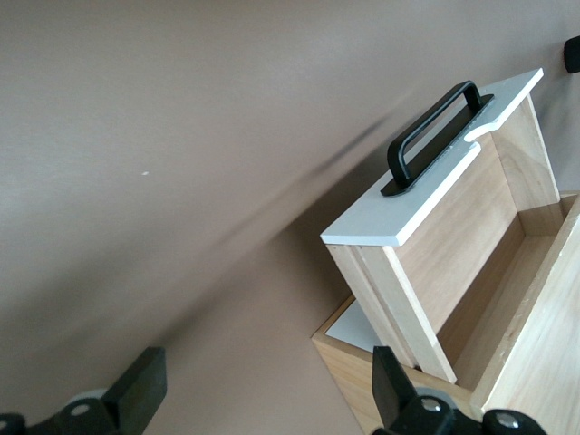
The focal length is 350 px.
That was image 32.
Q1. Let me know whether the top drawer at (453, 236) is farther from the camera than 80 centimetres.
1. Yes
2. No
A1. 2

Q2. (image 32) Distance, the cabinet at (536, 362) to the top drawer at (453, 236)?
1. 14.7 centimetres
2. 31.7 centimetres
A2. 1

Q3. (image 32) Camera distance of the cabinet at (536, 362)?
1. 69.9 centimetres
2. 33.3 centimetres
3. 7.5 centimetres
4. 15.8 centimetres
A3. 2

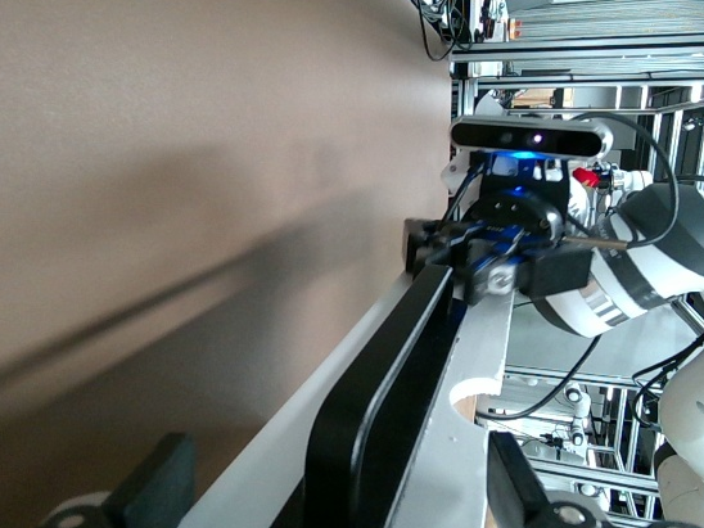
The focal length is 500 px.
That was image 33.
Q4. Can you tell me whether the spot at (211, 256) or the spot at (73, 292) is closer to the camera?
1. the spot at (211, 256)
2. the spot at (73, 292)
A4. 2

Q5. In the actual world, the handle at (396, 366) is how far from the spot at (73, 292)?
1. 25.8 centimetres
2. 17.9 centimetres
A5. 2

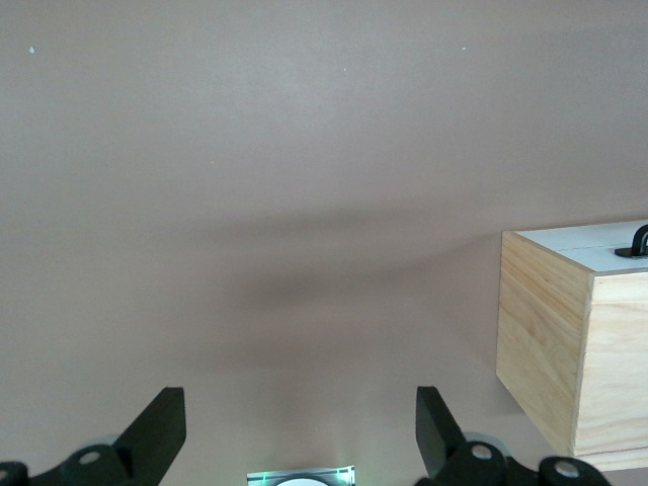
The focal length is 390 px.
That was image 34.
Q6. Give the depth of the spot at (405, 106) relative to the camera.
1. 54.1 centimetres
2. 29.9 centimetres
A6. 1

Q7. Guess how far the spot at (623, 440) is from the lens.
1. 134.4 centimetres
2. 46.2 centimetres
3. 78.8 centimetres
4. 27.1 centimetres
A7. 2

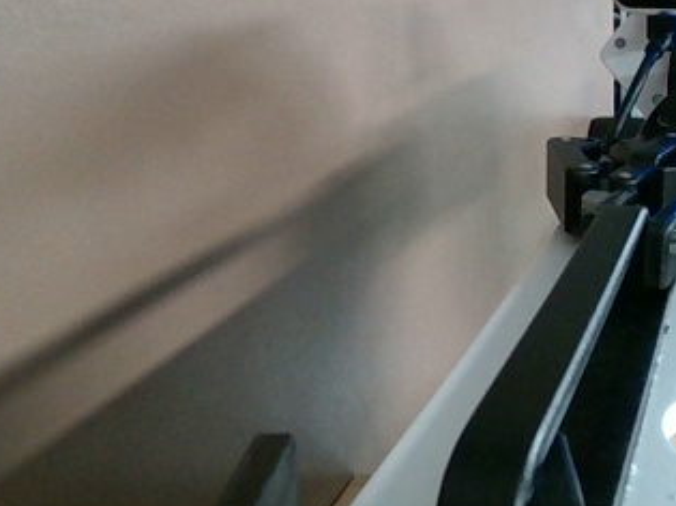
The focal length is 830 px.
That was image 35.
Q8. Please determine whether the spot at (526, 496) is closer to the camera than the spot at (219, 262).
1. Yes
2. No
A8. 1

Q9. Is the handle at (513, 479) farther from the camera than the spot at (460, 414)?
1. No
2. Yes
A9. 1

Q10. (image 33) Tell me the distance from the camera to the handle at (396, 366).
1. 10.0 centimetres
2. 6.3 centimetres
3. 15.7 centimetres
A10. 3

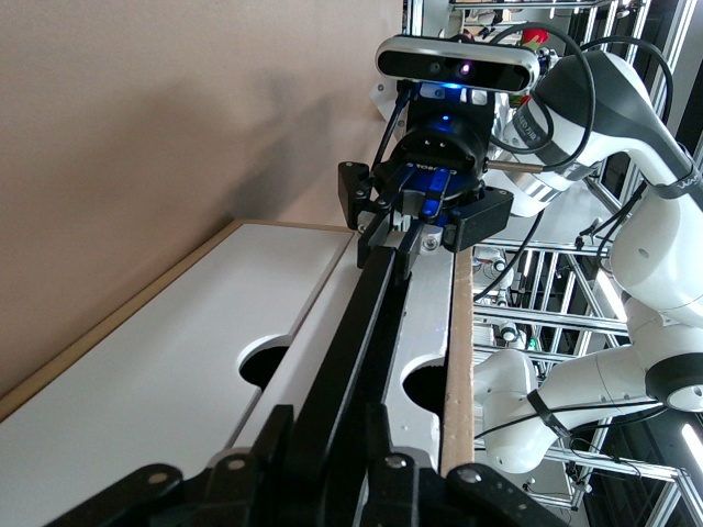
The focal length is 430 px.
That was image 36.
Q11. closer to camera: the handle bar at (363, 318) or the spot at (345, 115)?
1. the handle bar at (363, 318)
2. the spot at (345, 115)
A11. 1

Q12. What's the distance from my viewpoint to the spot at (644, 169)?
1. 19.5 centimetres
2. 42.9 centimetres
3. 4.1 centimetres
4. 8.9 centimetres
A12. 2

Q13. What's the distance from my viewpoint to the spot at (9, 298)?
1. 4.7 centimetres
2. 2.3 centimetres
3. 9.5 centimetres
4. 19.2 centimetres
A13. 4

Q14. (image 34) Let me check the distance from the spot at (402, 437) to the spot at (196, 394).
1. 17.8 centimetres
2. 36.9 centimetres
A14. 2

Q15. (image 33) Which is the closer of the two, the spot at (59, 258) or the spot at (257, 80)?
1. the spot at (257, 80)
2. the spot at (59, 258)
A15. 2

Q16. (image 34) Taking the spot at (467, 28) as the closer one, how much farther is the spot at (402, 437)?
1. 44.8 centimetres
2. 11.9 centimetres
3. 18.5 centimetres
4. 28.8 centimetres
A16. 3

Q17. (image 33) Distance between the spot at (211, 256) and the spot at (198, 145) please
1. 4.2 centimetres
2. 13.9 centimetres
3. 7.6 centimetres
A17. 3

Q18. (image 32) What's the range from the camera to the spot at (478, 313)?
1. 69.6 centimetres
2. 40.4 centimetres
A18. 2

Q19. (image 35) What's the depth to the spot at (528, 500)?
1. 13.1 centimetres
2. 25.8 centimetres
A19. 1

